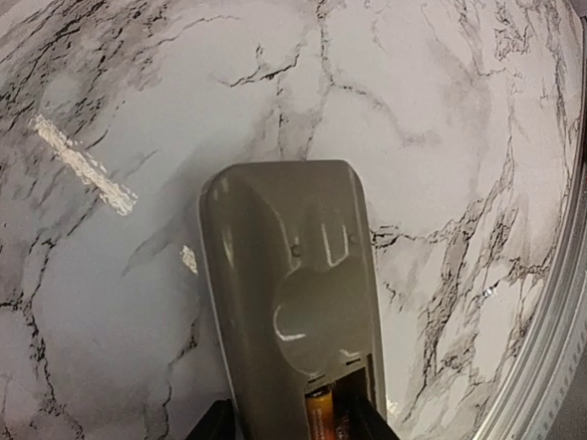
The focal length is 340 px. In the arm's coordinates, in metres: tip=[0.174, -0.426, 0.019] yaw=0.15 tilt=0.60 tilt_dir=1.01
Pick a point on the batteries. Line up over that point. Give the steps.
Batteries: at (321, 433)
Going straight down, the gripper lands at: (291, 415)
Error right in the image ~ 0.004 m
Error up in the image ~ -0.001 m
Image right, in the arm's axes = (cos(yaw), sin(yaw)) = (cos(0.15), sin(0.15)) = (0.989, 0.149)
Image up, in the arm's axes = (-sin(yaw), cos(yaw)) = (-0.149, 0.989)
Move = error right * image right + error up * image up = 0.004 * (0.989, 0.149) + (-0.001) * (-0.149, 0.989) = (0.004, 0.000) m
Goal = tip + move = (0.174, -0.426) + (0.004, 0.000) = (0.178, -0.426) m
Length of the move = sqrt(0.004**2 + 0.000**2) = 0.004 m
Lined up before moving (within 0.02 m)? 0.004 < 0.02, so yes
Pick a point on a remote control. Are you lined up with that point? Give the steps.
Remote control: at (287, 295)
Going straight down, the gripper lands at: (291, 415)
Error right in the image ~ -0.006 m
Error up in the image ~ 0.040 m
Image right, in the arm's axes = (cos(yaw), sin(yaw)) = (cos(0.15), sin(0.15)) = (0.989, 0.149)
Image up, in the arm's axes = (-sin(yaw), cos(yaw)) = (-0.149, 0.989)
Move = error right * image right + error up * image up = -0.006 * (0.989, 0.149) + 0.040 * (-0.149, 0.989) = (-0.012, 0.039) m
Goal = tip + move = (0.174, -0.426) + (-0.012, 0.039) = (0.162, -0.387) m
Length of the move = sqrt((-0.012)**2 + 0.039**2) = 0.041 m
Lined up (within 0.02 m)? 0.041 >= 0.02, so no
